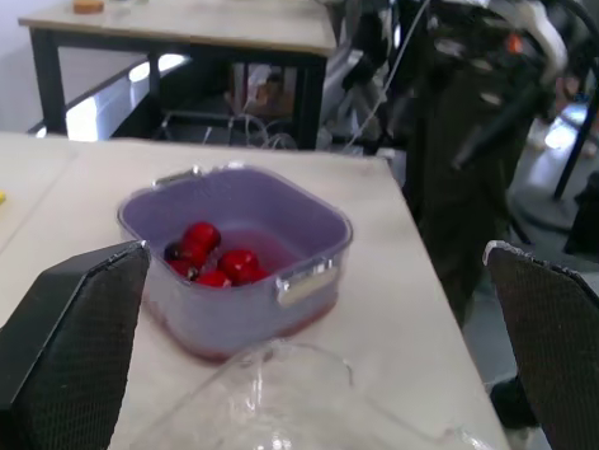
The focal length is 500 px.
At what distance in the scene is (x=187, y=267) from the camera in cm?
39.2

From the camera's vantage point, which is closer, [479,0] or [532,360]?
[532,360]

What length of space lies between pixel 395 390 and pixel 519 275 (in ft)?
0.92

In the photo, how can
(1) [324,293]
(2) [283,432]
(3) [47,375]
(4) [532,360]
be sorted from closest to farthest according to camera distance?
1. (3) [47,375]
2. (4) [532,360]
3. (2) [283,432]
4. (1) [324,293]

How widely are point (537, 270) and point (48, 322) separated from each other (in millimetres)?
76

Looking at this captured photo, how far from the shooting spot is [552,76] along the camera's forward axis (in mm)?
346

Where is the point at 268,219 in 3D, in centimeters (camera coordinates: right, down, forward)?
(-3.0, -0.5, 46.8)

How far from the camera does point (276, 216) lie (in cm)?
46.1

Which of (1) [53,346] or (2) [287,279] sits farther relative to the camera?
(2) [287,279]

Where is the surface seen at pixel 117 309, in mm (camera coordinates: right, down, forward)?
(-30, 14, 81)

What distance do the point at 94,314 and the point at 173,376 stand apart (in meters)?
0.28

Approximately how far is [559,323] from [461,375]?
1.039 ft

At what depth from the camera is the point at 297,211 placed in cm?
44.0

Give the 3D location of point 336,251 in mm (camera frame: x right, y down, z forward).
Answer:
(26, 19, 362)

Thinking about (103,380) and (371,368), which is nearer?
(103,380)

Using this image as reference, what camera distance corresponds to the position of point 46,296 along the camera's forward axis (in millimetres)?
68

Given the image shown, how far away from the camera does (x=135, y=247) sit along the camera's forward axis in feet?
0.30

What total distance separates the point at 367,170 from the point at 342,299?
0.28 meters

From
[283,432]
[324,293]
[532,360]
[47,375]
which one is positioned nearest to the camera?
[47,375]

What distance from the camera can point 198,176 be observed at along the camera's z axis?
0.44 meters

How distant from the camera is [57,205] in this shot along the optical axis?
496 mm

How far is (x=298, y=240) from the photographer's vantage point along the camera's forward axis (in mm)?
445

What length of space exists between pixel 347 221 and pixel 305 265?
0.205 feet
